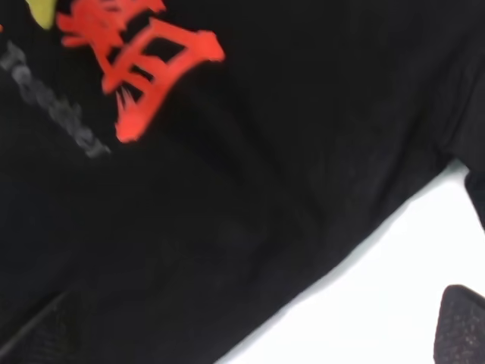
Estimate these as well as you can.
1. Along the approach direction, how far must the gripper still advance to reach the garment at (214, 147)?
around 10.3cm
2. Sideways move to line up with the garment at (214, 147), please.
1.6cm left
